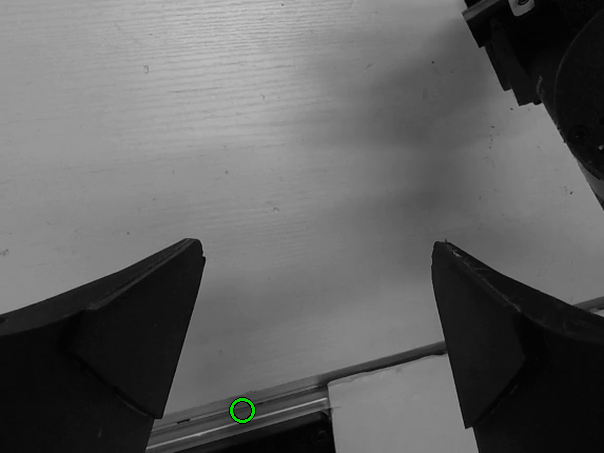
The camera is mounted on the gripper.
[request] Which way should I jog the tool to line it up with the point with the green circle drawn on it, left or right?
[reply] Left!
